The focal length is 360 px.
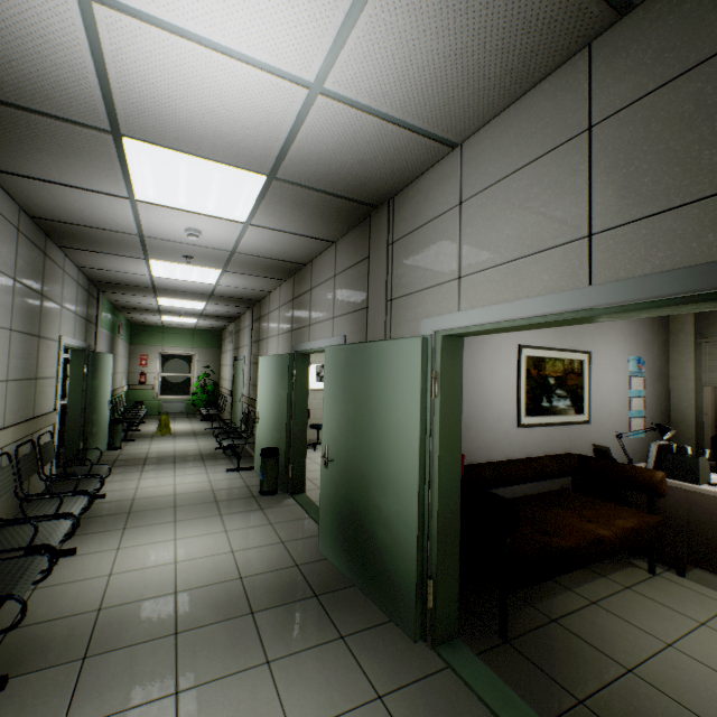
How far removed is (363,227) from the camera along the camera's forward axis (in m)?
3.55

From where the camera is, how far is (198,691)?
199 centimetres

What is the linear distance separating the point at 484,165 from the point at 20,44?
2.42 metres

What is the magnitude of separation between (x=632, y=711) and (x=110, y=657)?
3024 mm

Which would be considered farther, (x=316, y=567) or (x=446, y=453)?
(x=316, y=567)

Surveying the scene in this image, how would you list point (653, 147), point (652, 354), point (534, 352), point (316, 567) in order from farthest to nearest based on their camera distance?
point (652, 354) → point (534, 352) → point (316, 567) → point (653, 147)

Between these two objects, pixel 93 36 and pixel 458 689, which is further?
pixel 458 689

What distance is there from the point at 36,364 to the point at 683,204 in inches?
222

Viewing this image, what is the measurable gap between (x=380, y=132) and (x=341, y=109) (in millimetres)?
301

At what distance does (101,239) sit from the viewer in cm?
425

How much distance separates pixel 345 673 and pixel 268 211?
3.58m

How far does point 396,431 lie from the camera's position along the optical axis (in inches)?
104

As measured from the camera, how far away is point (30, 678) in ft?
6.68

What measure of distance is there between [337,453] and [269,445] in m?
2.80

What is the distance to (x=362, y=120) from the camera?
6.99 ft

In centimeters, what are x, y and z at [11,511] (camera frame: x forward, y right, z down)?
(366, -354, 156)

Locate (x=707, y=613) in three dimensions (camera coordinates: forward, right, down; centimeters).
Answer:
(280, 273, 199)

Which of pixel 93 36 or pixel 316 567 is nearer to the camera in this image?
pixel 93 36

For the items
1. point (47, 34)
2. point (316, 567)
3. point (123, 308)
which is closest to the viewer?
point (47, 34)

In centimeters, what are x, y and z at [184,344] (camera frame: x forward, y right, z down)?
(1330, -646, -52)

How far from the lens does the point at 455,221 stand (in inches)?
93.0

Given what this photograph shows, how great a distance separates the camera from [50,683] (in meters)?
2.01

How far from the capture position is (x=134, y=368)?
12.6 m
